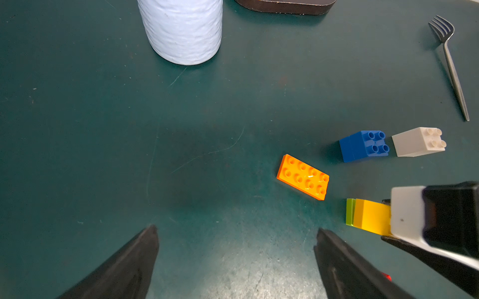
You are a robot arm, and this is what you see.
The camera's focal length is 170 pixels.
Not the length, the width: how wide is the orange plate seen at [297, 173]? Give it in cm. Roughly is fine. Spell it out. three centimetres
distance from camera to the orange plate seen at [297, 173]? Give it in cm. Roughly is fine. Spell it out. twenty-one centimetres
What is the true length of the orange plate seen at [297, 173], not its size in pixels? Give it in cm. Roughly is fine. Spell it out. six centimetres
